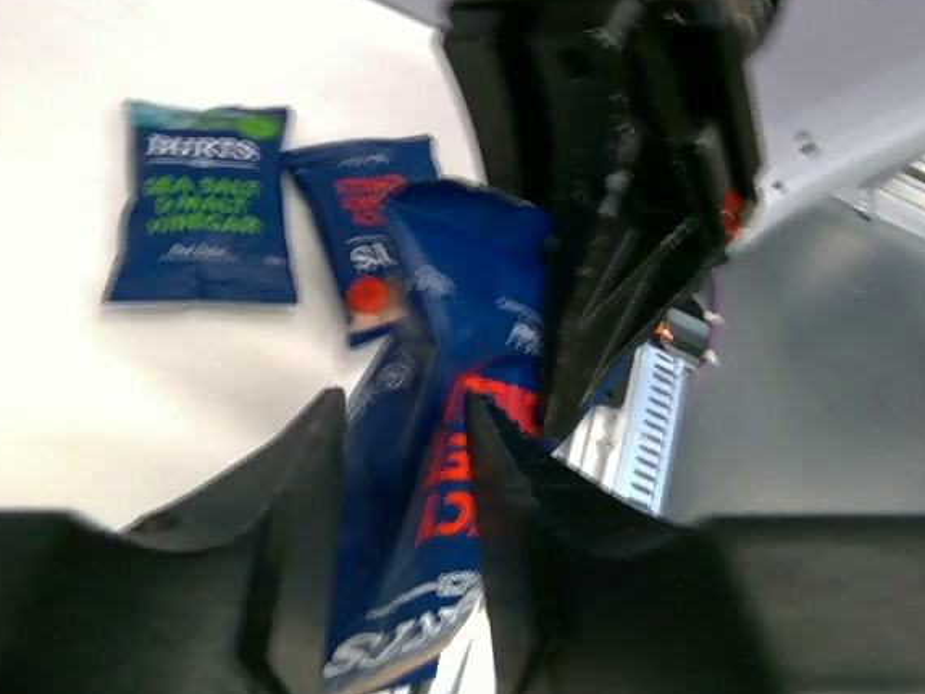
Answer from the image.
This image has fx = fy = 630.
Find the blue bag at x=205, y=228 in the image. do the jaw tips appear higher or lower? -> Lower.
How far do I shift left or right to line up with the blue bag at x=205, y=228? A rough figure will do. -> 6 in left.
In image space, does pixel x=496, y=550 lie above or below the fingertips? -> Below.
